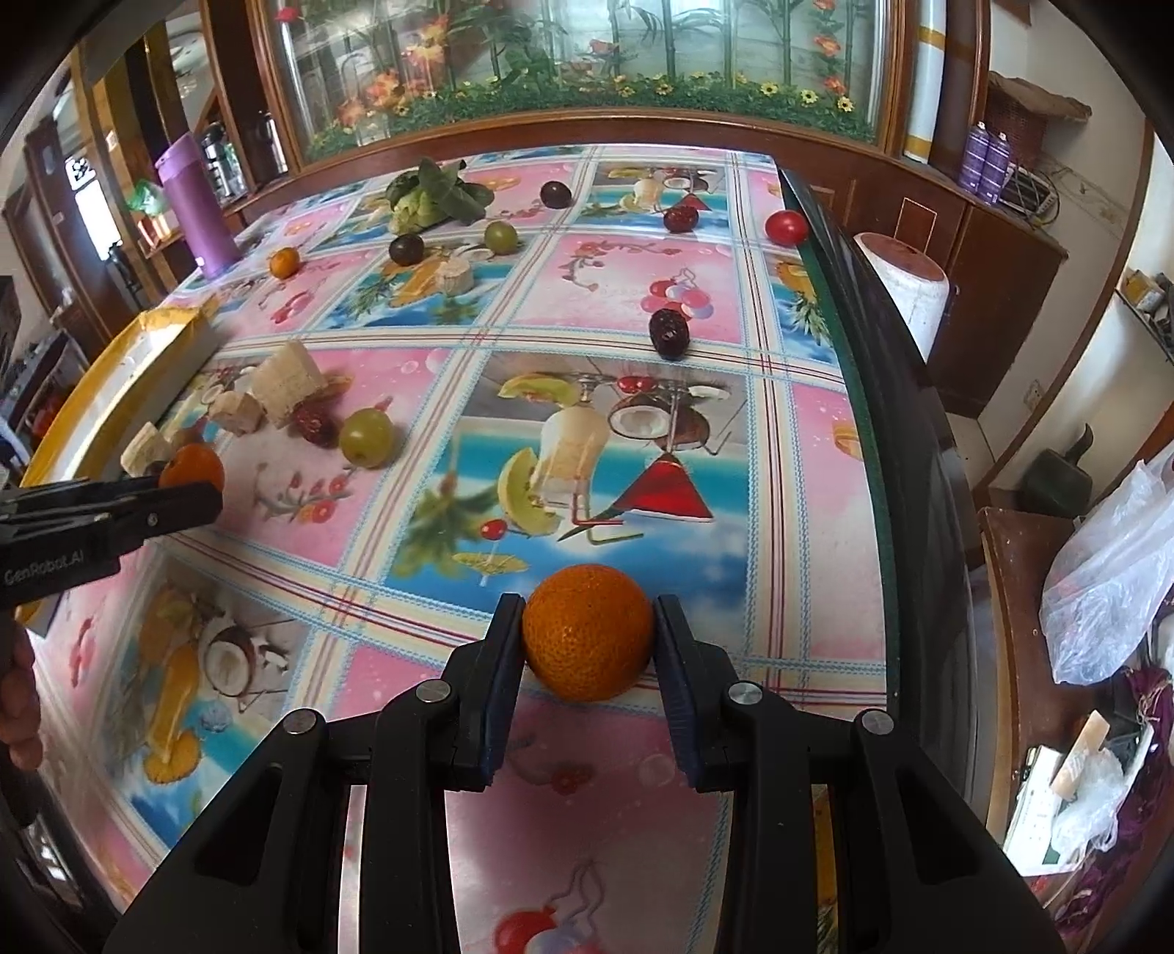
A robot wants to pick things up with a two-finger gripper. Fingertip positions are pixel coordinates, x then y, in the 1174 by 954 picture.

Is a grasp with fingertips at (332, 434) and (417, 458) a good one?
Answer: No

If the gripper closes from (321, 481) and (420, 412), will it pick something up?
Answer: Yes

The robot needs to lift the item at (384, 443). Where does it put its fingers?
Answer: [[329, 479], [417, 420]]

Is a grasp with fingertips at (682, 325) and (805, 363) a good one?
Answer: No

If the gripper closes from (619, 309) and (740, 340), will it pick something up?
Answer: No

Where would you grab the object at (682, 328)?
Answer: [[630, 352], [702, 337]]

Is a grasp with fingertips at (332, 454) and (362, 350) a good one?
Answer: No

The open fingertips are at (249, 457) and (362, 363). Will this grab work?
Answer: Yes

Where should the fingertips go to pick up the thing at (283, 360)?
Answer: [[247, 459], [363, 360]]

